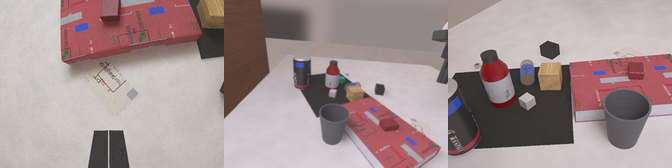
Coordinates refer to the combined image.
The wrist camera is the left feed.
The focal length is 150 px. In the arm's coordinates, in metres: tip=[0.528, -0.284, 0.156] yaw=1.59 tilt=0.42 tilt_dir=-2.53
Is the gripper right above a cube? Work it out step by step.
Cube: at (214, 13)
Where the gripper would land: (128, 118)
Error right in the picture ~ 0.147 m
Error up in the picture ~ 0.154 m
Picture right, in the arm's axes = (cos(yaw), sin(yaw)) = (cos(1.59), sin(1.59)) = (-0.019, 1.000)
Picture up, in the arm's axes = (-sin(yaw), cos(yaw)) = (-1.000, -0.019)
Move = error right * picture right + error up * picture up = 0.147 * (-0.019, 1.000) + 0.154 * (-1.000, -0.019) = (-0.157, 0.144) m
Goal = tip + move = (0.528, -0.284) + (-0.157, 0.144) = (0.371, -0.140) m
Length of the move = sqrt((-0.157)**2 + 0.144**2) = 0.213 m
Lined up (within 0.02 m)? 0.213 >= 0.02, so no
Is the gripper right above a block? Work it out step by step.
Block: at (110, 10)
Where the gripper would land: (128, 118)
Error right in the picture ~ -0.016 m
Error up in the picture ~ 0.165 m
Picture right, in the arm's axes = (cos(yaw), sin(yaw)) = (cos(1.59), sin(1.59)) = (-0.019, 1.000)
Picture up, in the arm's axes = (-sin(yaw), cos(yaw)) = (-1.000, -0.019)
Move = error right * picture right + error up * picture up = -0.016 * (-0.019, 1.000) + 0.165 * (-1.000, -0.019) = (-0.165, -0.019) m
Goal = tip + move = (0.528, -0.284) + (-0.165, -0.019) = (0.363, -0.303) m
Length of the move = sqrt((-0.165)**2 + (-0.019)**2) = 0.166 m
Lined up (within 0.02 m)? 0.166 >= 0.02, so no
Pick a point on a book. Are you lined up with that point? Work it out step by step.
Book: at (126, 33)
Where the gripper would land: (128, 118)
Error right in the picture ~ 0.004 m
Error up in the picture ~ 0.131 m
Picture right, in the arm's axes = (cos(yaw), sin(yaw)) = (cos(1.59), sin(1.59)) = (-0.019, 1.000)
Picture up, in the arm's axes = (-sin(yaw), cos(yaw)) = (-1.000, -0.019)
Move = error right * picture right + error up * picture up = 0.004 * (-0.019, 1.000) + 0.131 * (-1.000, -0.019) = (-0.131, 0.002) m
Goal = tip + move = (0.528, -0.284) + (-0.131, 0.002) = (0.397, -0.282) m
Length of the move = sqrt((-0.131)**2 + 0.002**2) = 0.131 m
Lined up (within 0.02 m)? 0.131 >= 0.02, so no
